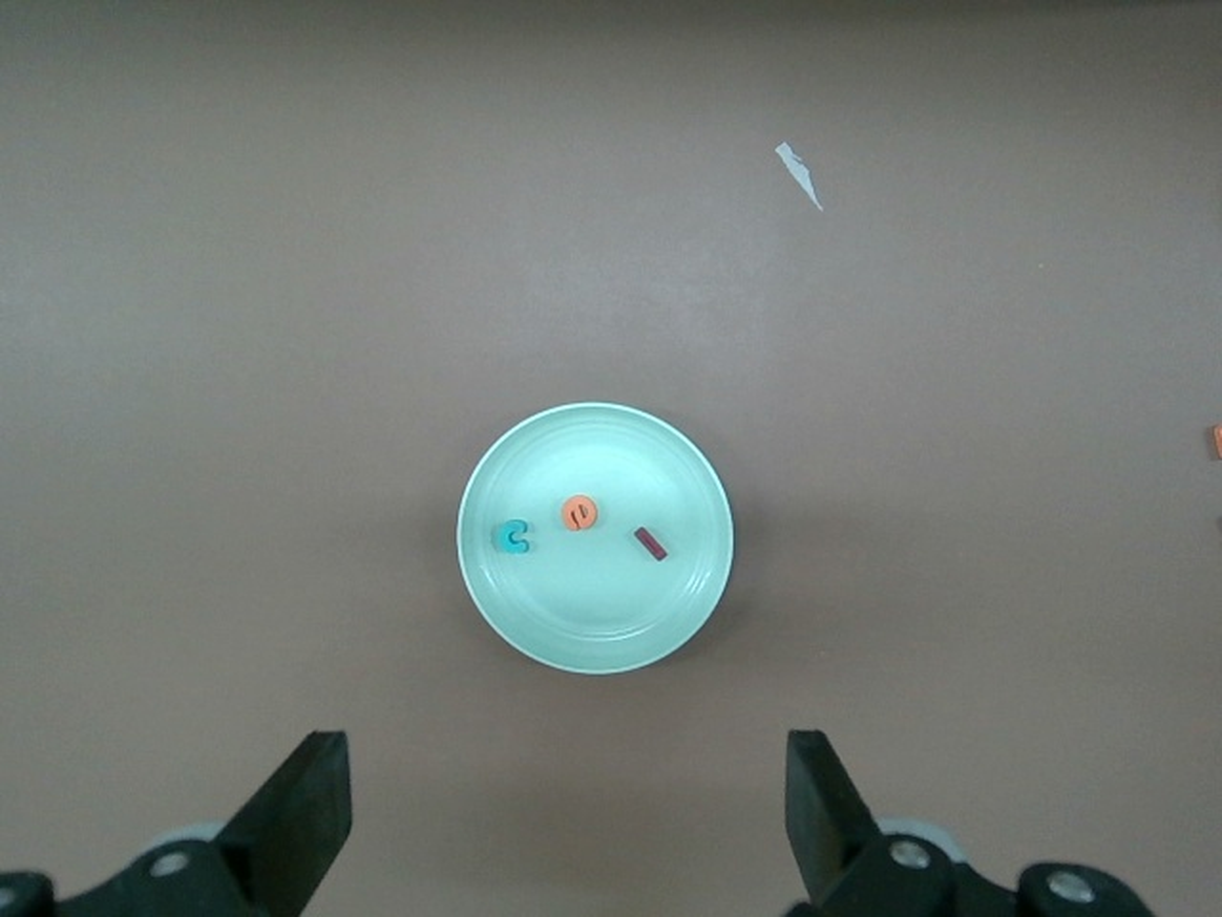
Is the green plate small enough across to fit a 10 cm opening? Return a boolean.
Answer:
False
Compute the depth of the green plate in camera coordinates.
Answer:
55.4 cm
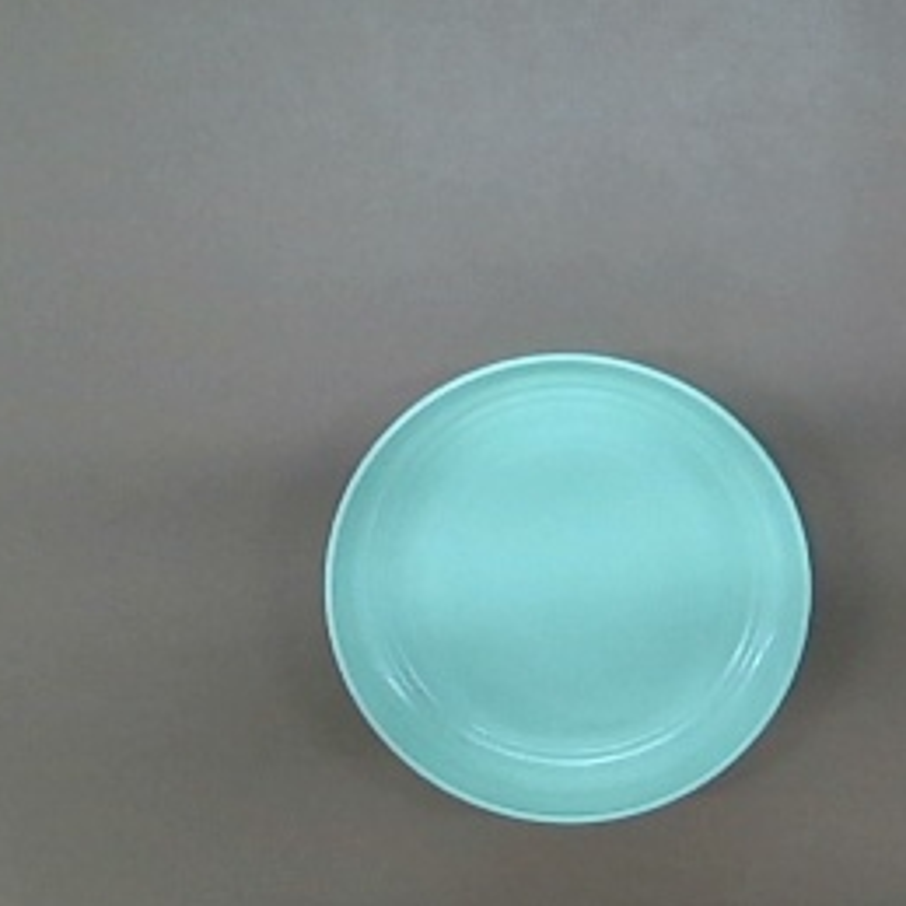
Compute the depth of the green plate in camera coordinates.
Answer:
57.0 cm
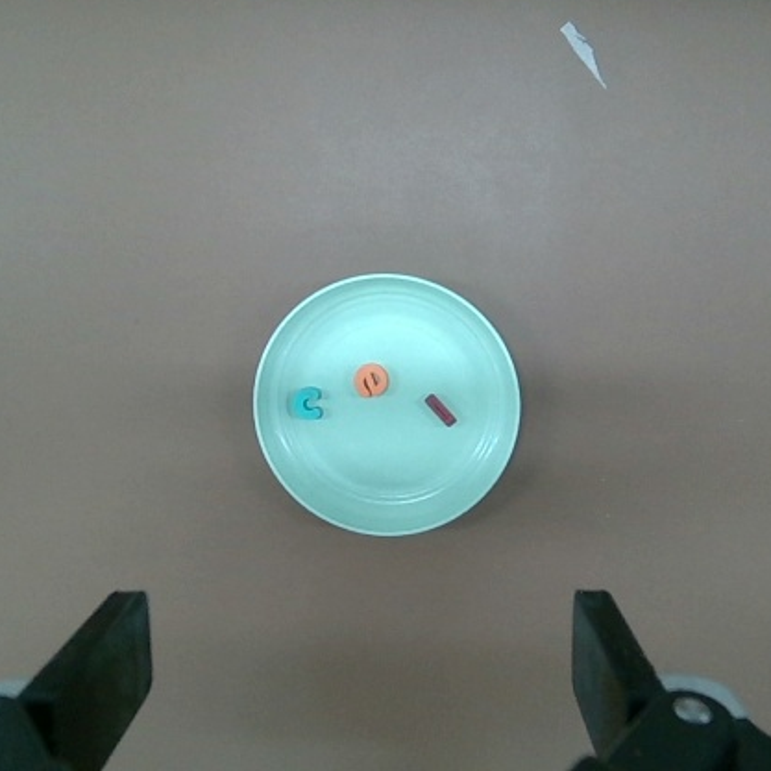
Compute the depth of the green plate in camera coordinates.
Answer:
55.5 cm
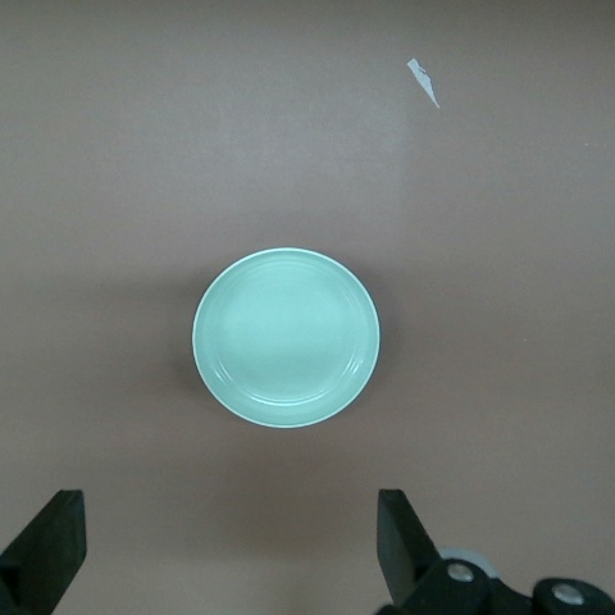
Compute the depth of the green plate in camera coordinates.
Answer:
54.3 cm
